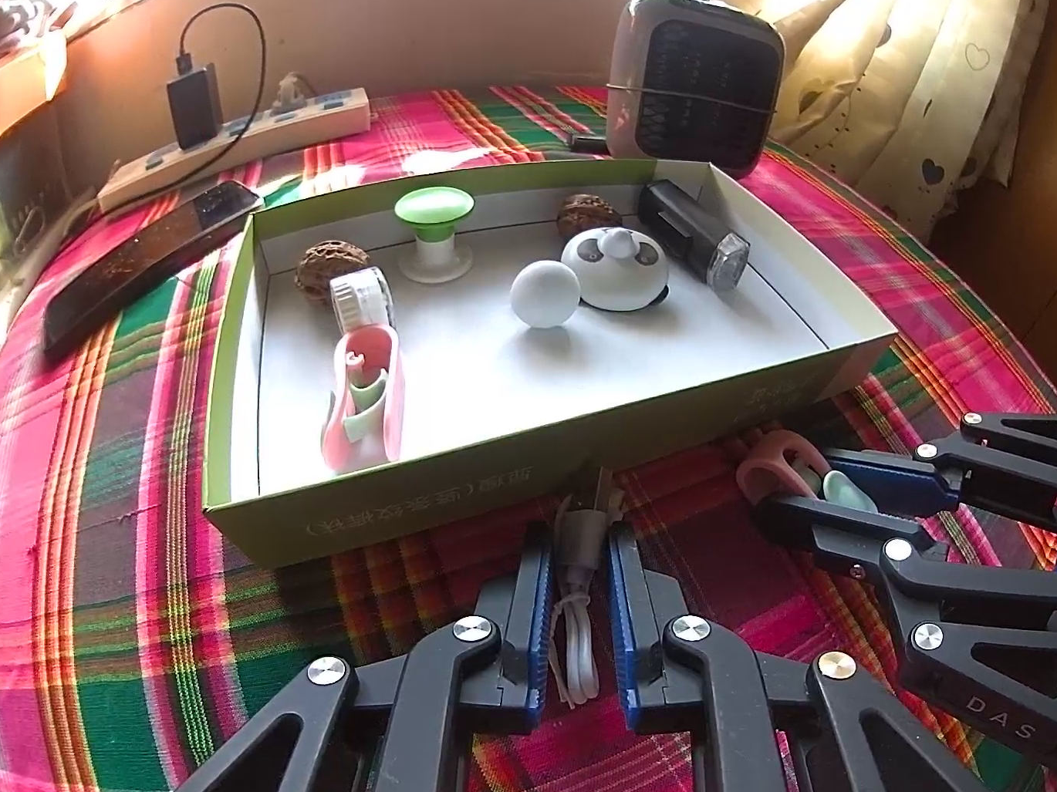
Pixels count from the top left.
The estimated depth of the panda-faced gadget from the camera is 18.5 centimetres.
Seen from the camera, of the green-topped spool and the black bike light the further one is the black bike light.
In camera coordinates, the matching pink case has a depth of 13.3 centimetres.
Of the white ball and the green cardboard box, the shallower in depth is the green cardboard box.
The vector from the green cardboard box seen at (499, 476) to the green-topped spool seen at (433, 230) has a length of 11.2 centimetres.
The white ball measures 2.5 centimetres across.
